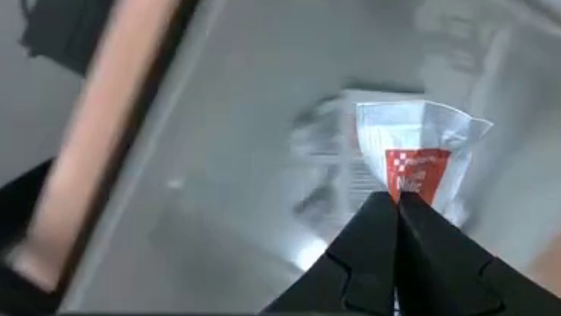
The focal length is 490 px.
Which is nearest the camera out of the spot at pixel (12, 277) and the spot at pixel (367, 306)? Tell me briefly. The spot at pixel (367, 306) is closer.
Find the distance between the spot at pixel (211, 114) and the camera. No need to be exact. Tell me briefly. Estimated at 221 millimeters.
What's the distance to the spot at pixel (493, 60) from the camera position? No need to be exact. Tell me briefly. That's 197 millimeters.
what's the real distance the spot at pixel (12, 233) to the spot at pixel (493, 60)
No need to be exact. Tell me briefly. Roughly 236 millimeters.
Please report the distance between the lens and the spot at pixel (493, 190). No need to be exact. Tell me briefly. The camera is 218 millimeters from the spot at pixel (493, 190).
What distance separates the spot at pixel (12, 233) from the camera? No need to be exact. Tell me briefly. About 256 millimeters from the camera.
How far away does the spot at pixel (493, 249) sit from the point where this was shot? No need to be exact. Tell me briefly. 228 millimeters.
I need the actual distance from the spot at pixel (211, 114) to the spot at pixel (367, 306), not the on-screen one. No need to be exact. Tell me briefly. I get 170 millimeters.
